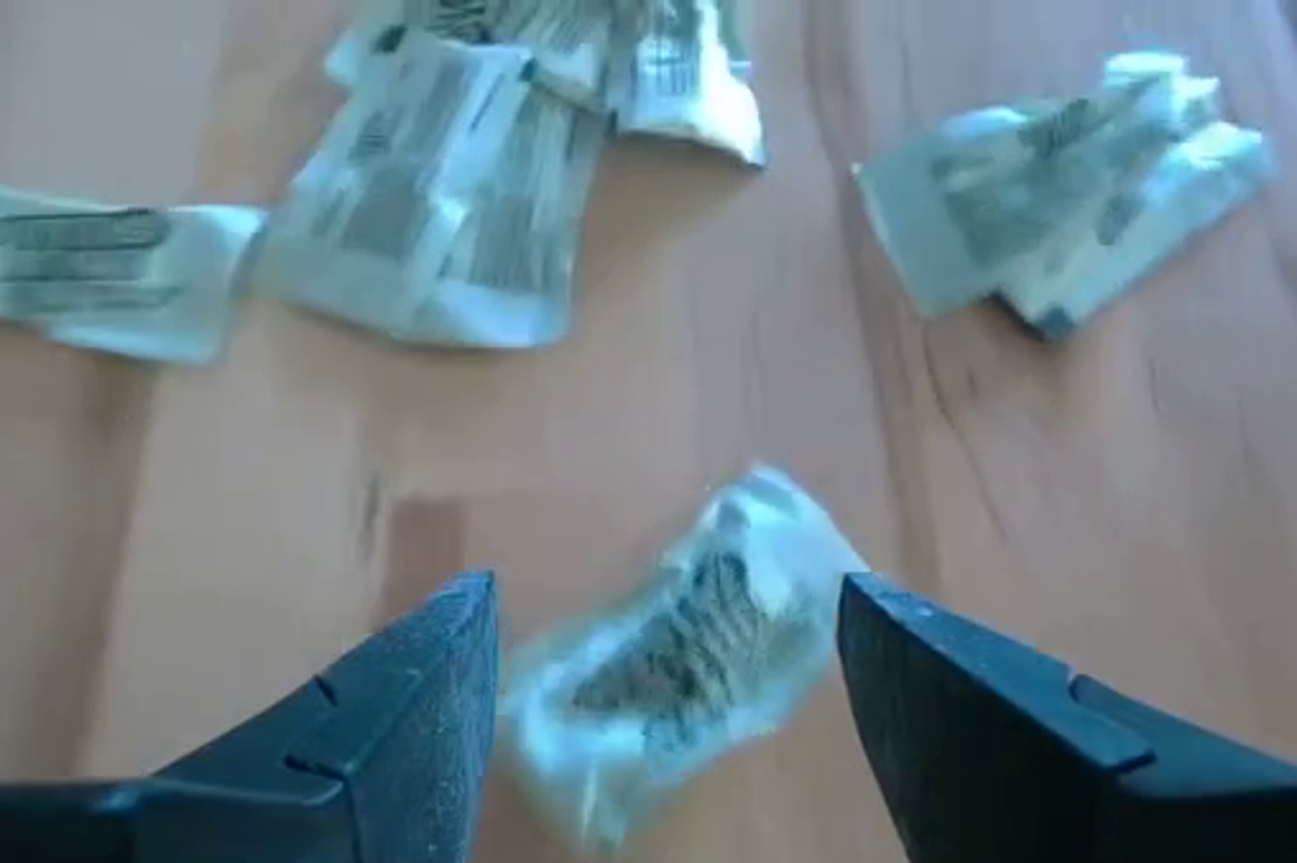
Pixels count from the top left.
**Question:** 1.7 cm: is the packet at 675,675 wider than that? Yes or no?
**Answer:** yes

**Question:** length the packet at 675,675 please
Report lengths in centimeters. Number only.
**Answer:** 6.2

